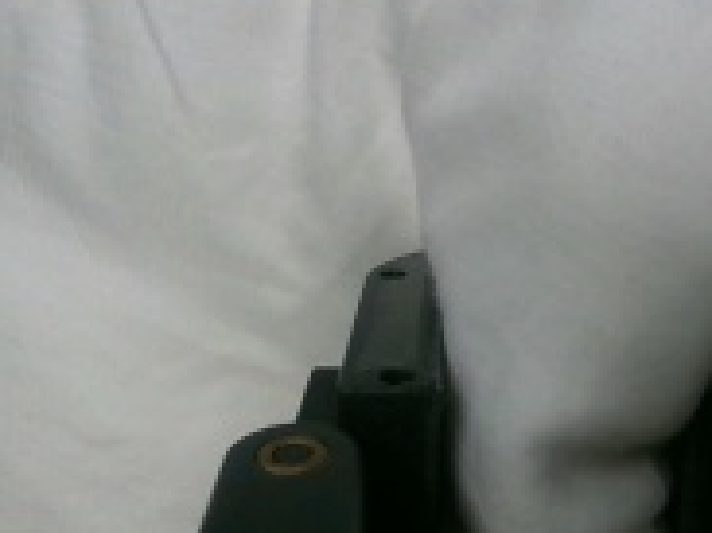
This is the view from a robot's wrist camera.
| the point at (x=534, y=122) camera distance | 7.6 cm |
| the point at (x=71, y=429) camera distance | 12.6 cm |
| the point at (x=36, y=266) camera distance | 14.5 cm |
| the point at (x=278, y=371) camera distance | 12.1 cm |
